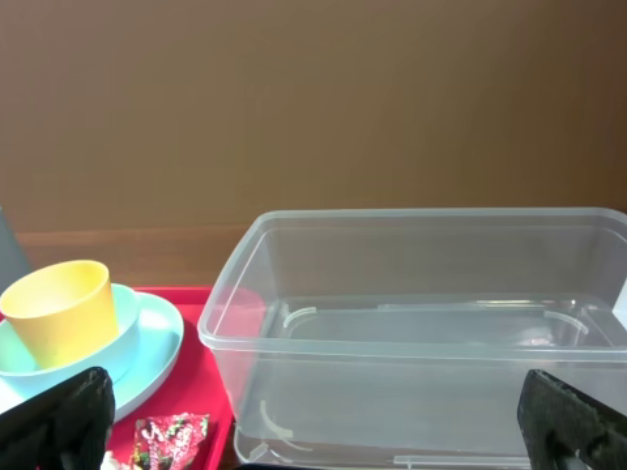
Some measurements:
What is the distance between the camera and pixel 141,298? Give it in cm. About 39.9 centimetres
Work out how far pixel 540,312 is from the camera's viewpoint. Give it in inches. About 15.5 inches
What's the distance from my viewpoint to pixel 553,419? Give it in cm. About 8.2 centimetres
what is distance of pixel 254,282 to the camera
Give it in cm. About 34.7 centimetres
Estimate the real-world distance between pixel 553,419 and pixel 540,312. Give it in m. About 0.356 metres
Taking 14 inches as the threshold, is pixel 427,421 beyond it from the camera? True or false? False
